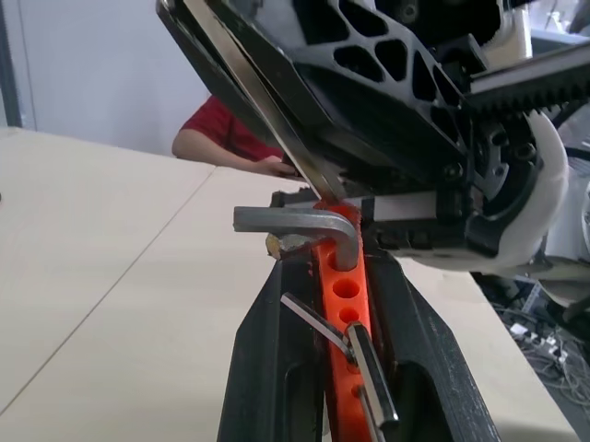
How far into the scene is the surface at 392,207, counting from the camera in mm? Return JSON. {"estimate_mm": 100}
How far into the scene is the surface at 548,183, counting from the camera in mm? Return JSON. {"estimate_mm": 102}
How far into the scene is the hex key holder at 343,304, counting from the camera in mm? Return JSON. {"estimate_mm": 67}
How far into the scene is the surface at 268,110, counting from the camera in mm? Return JSON. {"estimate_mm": 68}
How far into the scene is the surface at 142,257, counting from the camera in mm? Return JSON. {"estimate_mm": 368}
How far into the scene is the surface at 360,360, counting from the camera in mm? Return JSON. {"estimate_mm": 57}
